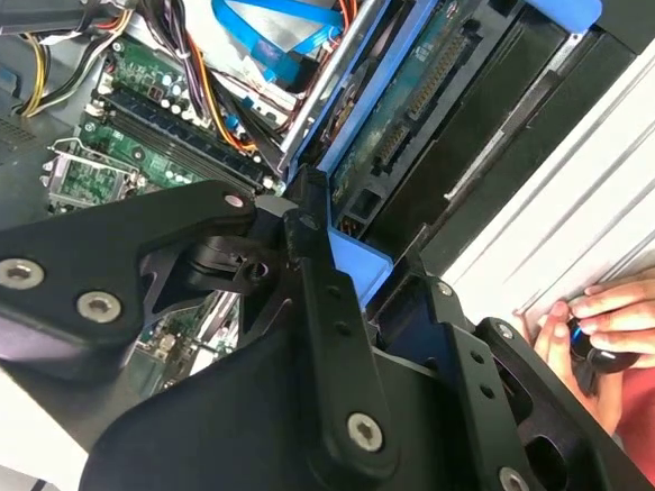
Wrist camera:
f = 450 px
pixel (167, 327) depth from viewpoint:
0.454m
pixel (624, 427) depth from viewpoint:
0.642m
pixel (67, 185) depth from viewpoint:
0.390m
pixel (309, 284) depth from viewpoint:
0.091m
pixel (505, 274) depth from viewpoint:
0.439m
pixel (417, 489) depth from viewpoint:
0.068m
